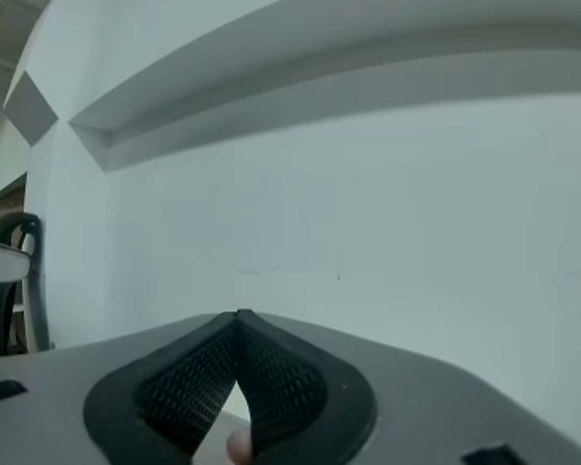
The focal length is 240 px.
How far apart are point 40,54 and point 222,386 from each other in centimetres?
95.8

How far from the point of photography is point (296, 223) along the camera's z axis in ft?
1.426

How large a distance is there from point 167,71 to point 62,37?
21.54 inches

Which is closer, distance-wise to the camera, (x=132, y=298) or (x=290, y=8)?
(x=290, y=8)

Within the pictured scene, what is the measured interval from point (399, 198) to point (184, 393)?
1.283 feet

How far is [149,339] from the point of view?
0.071 m

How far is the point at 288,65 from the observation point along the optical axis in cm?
42.4

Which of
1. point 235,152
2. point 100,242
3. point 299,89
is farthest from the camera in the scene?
point 100,242

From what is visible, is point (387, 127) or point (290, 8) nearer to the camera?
point (290, 8)

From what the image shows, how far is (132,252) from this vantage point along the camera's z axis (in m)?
0.579

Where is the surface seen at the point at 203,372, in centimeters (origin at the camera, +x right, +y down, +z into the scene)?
(-2.8, 4.9, 7.5)

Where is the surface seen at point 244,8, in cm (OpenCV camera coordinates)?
(-5.6, -35.6, 28.1)

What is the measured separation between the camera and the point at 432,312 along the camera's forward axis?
36.9 cm

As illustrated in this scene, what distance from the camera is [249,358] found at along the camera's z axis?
3.53 inches

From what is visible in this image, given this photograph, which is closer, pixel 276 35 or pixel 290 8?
pixel 290 8

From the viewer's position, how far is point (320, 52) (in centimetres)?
40.3

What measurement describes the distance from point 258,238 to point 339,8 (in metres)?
0.427

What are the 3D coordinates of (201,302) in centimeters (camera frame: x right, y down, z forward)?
(-19.0, 16.1, 50.3)

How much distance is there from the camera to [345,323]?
1.351 feet

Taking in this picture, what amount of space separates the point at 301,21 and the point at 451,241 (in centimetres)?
42.7

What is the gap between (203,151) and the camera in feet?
1.624

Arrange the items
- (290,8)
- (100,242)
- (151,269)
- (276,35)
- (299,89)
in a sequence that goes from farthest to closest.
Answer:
(100,242) → (151,269) → (299,89) → (276,35) → (290,8)

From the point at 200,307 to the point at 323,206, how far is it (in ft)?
1.126
